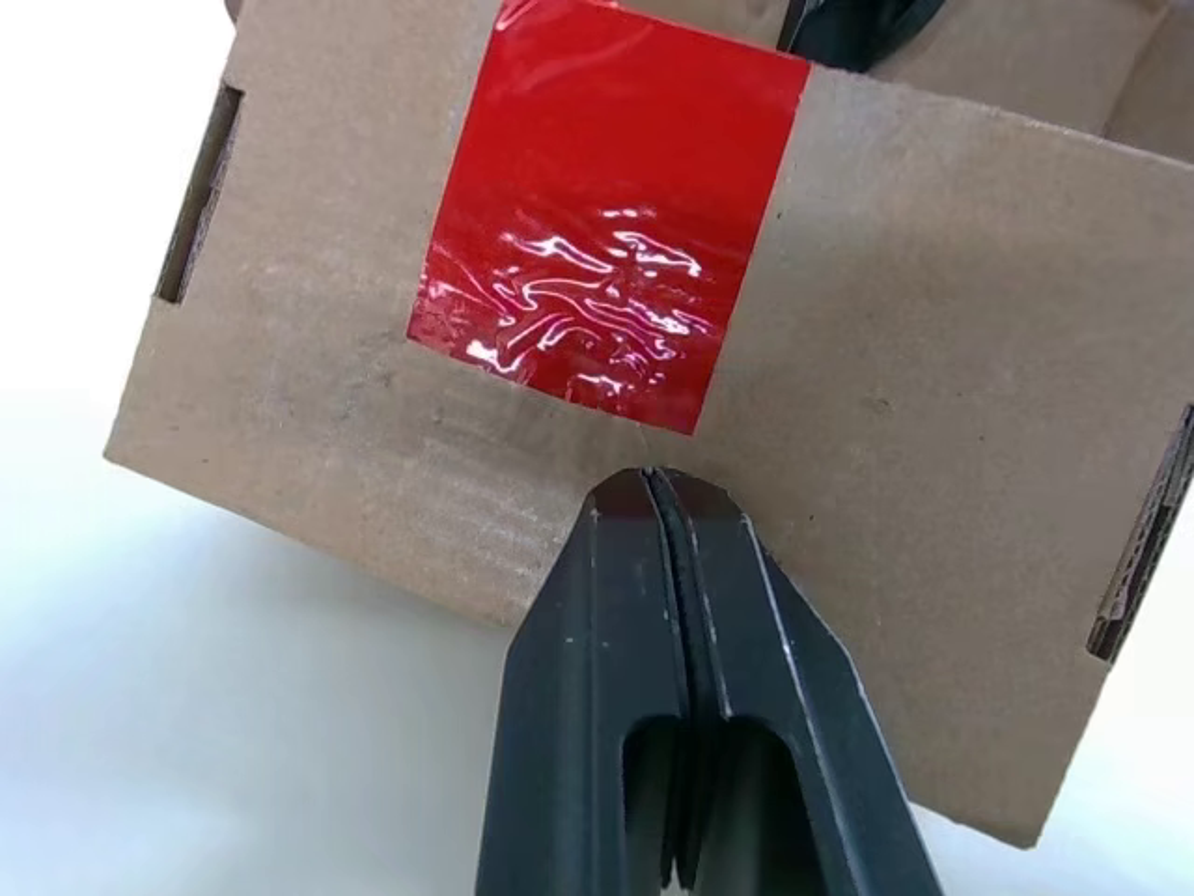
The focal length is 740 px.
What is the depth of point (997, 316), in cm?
9.1
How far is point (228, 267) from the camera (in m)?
0.10
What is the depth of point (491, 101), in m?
0.10
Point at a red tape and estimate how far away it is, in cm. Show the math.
Pixel: (607, 206)
Endpoints: (453, 160), (751, 251)
Span in pixels = √((751 − 453)² + (251 − 160)²) = 312 px
Physical span ≈ 4.3 cm
Distance = focal length × physical span / span in pixels = 740 × 4.3 / 312 = 10.2 cm
